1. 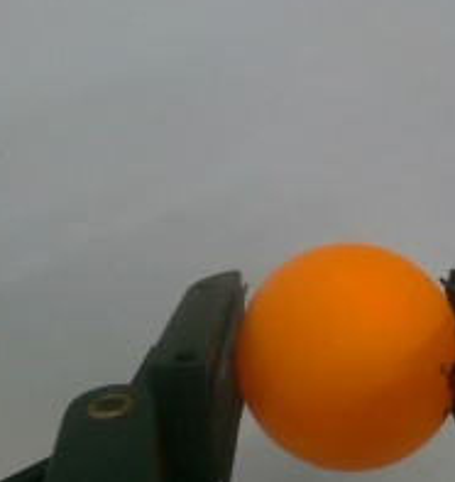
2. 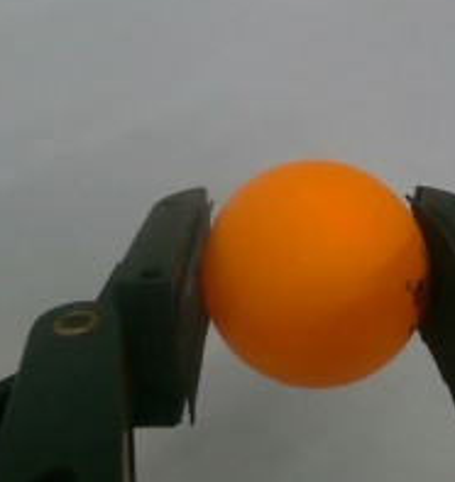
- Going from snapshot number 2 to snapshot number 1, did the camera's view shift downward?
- No
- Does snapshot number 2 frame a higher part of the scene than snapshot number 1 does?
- No
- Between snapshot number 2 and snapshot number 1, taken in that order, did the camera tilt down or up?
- Up
